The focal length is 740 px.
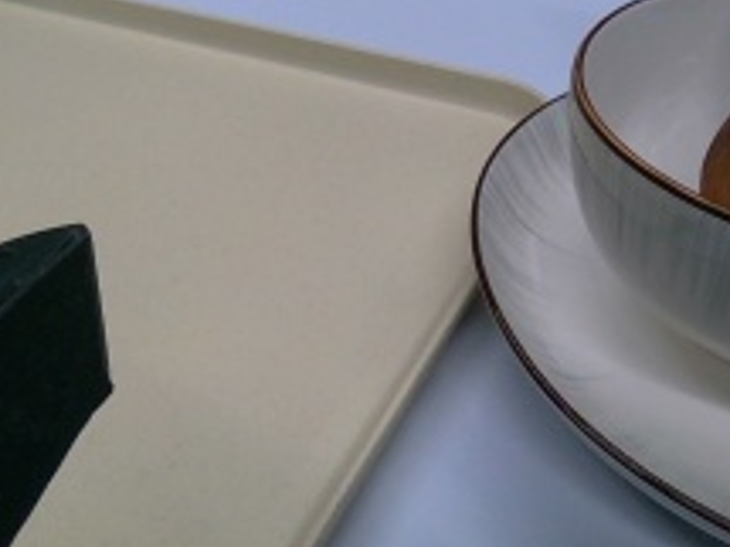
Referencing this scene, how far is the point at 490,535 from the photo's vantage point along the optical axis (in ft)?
0.53

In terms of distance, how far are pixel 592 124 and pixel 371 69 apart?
0.17m

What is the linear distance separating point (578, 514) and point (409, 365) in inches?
2.13

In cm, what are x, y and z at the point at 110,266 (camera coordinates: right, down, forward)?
(-7.8, -0.2, 23.1)

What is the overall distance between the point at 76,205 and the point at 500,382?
0.515 ft

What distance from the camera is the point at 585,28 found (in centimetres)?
32.7

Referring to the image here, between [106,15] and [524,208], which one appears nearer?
[524,208]

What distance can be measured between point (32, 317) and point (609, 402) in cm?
12.8

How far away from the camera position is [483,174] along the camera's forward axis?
0.20 m

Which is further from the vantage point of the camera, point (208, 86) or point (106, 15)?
point (106, 15)

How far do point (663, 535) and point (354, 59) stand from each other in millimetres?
211

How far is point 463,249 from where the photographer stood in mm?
220

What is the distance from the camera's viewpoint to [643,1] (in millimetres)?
178

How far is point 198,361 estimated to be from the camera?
0.20 meters

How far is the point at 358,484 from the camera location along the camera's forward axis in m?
0.16

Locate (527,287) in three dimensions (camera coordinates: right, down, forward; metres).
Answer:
(0.041, 0.003, 0.183)

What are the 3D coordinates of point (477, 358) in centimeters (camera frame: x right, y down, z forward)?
(2.9, 2.2, 19.3)

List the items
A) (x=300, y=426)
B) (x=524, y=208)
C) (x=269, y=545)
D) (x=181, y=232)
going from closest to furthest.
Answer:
(x=269, y=545)
(x=300, y=426)
(x=524, y=208)
(x=181, y=232)

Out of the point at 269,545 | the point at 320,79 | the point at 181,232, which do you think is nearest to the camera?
the point at 269,545

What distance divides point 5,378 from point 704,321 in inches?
4.70

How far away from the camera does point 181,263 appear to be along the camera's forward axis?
0.23 metres

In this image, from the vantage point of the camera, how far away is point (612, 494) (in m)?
0.16

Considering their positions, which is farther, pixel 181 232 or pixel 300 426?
pixel 181 232
